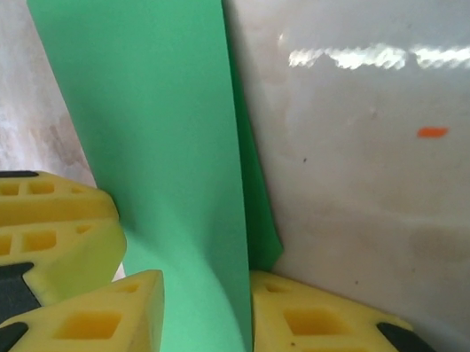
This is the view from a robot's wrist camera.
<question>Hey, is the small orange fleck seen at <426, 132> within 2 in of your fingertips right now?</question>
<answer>nope</answer>
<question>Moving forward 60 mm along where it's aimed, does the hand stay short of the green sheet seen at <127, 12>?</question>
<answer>nope</answer>
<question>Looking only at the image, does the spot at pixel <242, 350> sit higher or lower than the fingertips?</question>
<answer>lower</answer>
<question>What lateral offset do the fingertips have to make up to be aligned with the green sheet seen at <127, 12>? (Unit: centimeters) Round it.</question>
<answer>2 cm left</answer>
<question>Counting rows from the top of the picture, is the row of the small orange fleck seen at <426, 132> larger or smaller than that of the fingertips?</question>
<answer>smaller</answer>
